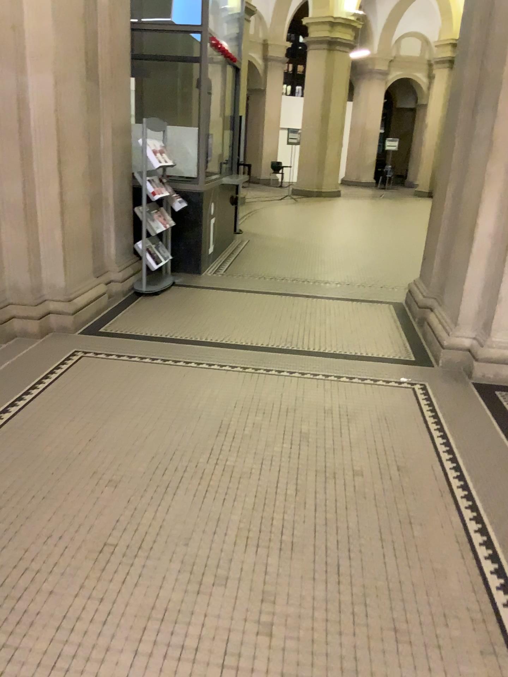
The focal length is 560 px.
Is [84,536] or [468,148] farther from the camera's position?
[468,148]

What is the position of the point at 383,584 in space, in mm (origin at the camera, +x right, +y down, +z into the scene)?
(464, 900, 1991)

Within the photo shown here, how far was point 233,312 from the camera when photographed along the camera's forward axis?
195 inches

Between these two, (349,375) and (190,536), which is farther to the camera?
(349,375)

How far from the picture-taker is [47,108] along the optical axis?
3.84 m

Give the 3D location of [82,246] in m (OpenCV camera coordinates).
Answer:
(-1.36, -0.68, 4.48)

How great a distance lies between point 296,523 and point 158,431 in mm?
973

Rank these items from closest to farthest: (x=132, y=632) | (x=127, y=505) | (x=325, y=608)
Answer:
(x=132, y=632), (x=325, y=608), (x=127, y=505)

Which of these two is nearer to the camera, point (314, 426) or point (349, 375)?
point (314, 426)

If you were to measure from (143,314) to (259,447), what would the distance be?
2.28m

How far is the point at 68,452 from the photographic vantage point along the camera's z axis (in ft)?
8.84

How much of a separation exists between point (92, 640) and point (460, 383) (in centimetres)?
289

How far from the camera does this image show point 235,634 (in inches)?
69.0

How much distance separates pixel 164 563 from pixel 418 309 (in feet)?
11.2

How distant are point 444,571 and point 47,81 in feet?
12.3

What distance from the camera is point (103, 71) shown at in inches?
188

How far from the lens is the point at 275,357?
400 centimetres

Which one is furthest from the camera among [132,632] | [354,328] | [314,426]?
[354,328]

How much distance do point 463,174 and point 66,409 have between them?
318 cm

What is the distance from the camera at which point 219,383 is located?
3562 millimetres

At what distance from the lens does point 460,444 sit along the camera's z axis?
9.75ft

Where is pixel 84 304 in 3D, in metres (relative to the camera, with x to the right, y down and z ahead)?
(-1.36, -0.22, 4.54)

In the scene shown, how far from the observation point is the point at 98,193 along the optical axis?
486 centimetres
